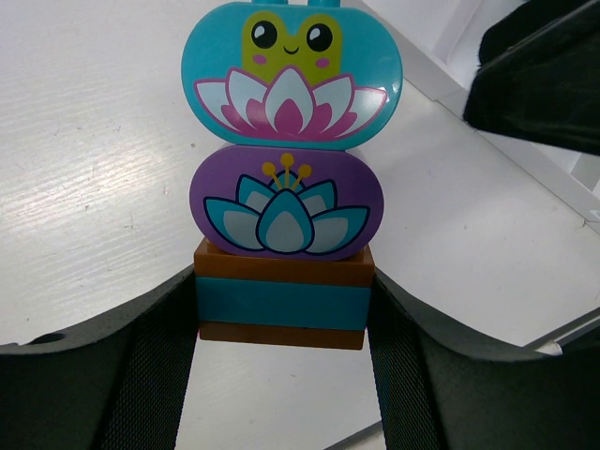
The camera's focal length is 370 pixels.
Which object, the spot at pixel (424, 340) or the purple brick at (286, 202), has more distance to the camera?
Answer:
purple brick at (286, 202)
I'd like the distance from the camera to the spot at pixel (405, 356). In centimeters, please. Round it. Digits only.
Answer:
9
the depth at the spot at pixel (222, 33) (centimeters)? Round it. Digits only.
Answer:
10
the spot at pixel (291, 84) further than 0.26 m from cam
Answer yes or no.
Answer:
no
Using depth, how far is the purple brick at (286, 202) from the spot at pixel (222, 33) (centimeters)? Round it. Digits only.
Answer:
5
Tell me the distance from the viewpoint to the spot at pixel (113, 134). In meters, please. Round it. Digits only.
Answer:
0.26
